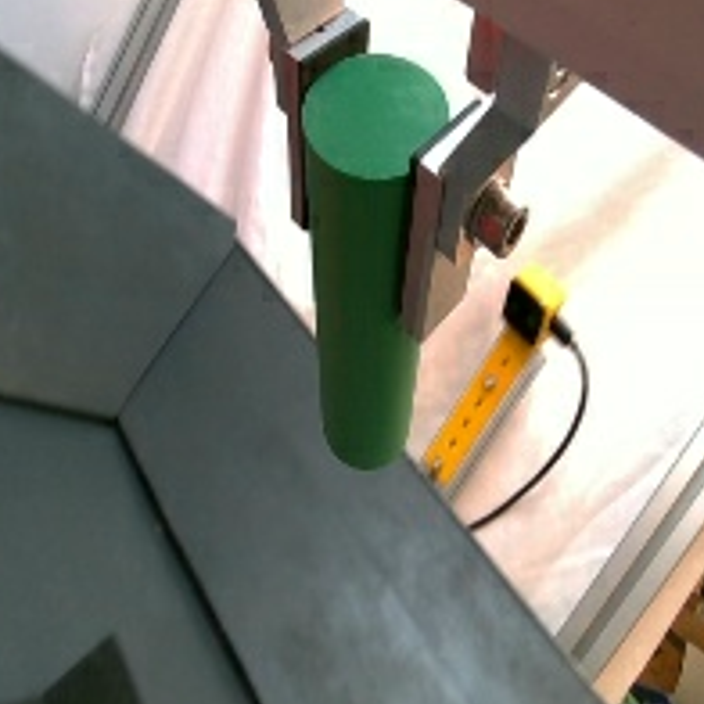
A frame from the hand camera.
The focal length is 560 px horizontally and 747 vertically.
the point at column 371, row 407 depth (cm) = 16.8
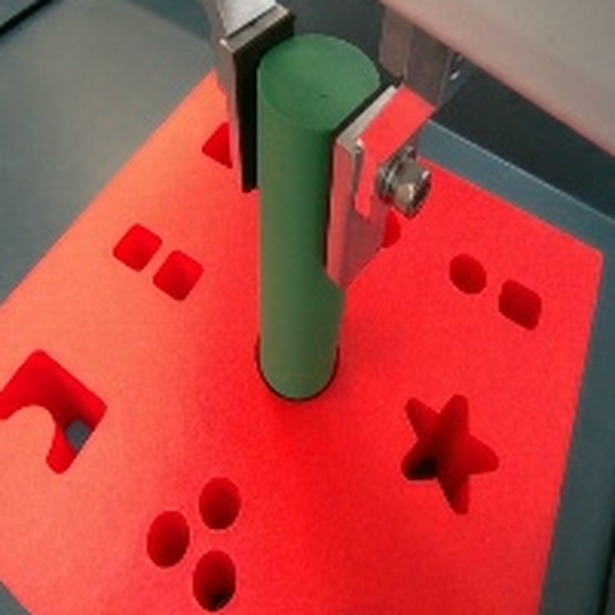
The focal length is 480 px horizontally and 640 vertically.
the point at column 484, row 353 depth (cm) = 20.9
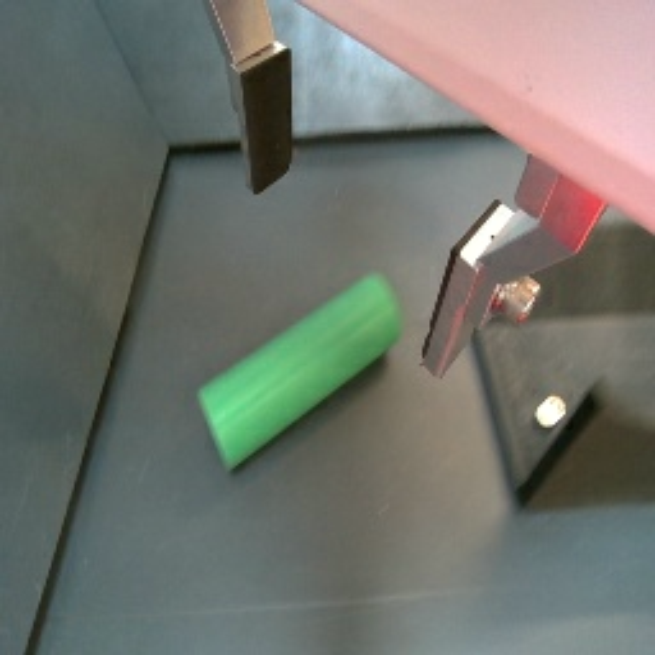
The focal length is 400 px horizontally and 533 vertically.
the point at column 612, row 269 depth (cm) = 22.0
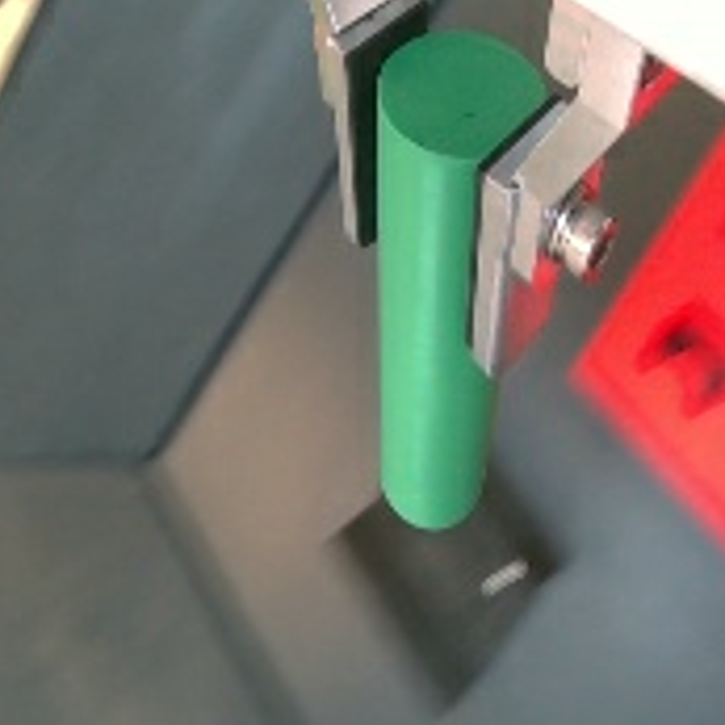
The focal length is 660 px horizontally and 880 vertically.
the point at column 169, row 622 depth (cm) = 53.0
